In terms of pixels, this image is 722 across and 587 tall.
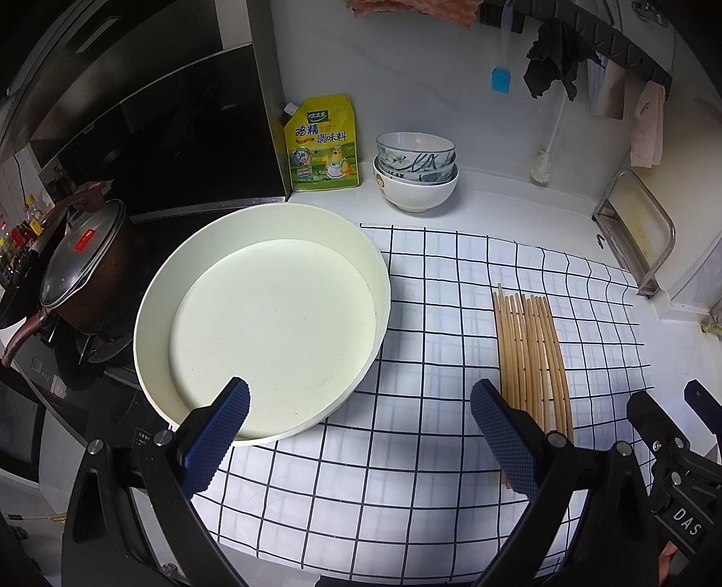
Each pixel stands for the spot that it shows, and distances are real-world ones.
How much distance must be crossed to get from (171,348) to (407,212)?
0.41m

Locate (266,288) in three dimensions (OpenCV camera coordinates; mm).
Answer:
(-117, -18, 328)

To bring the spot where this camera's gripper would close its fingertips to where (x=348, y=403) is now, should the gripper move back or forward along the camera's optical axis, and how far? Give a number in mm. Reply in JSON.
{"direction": "forward", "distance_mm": 141}

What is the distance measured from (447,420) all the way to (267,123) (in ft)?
1.53

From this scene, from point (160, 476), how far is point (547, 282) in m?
0.46

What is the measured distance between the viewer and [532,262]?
35.3 cm

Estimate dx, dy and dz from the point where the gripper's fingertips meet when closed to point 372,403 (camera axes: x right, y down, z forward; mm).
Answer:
(13, 69, 141)

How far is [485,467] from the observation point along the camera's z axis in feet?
0.74

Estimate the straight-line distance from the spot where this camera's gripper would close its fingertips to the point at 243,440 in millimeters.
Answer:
125

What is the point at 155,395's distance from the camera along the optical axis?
0.671 ft

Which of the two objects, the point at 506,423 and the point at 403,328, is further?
the point at 403,328

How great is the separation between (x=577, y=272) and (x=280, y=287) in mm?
443

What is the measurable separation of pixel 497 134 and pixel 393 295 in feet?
1.17

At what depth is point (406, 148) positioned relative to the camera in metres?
0.38

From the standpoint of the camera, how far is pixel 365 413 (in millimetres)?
266

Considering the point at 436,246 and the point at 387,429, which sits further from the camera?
the point at 436,246

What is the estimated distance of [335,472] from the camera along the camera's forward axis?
0.23 meters

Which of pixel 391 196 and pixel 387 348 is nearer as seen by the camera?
pixel 387 348

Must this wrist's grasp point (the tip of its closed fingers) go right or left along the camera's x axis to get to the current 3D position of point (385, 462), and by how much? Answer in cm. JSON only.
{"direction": "right", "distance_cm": 2.5}

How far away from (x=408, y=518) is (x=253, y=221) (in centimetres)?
39.6

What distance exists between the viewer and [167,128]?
1.073ft

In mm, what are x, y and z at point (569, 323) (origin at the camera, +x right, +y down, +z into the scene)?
(297, 30, 310)

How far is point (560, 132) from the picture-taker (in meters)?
0.33

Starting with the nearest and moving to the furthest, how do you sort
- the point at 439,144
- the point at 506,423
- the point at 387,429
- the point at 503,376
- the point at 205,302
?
the point at 506,423
the point at 387,429
the point at 503,376
the point at 205,302
the point at 439,144

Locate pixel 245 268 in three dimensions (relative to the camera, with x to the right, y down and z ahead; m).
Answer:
(-0.154, -0.046, 0.348)

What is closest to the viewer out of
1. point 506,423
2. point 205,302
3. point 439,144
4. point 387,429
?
point 506,423

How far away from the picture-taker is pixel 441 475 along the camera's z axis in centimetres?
22.5
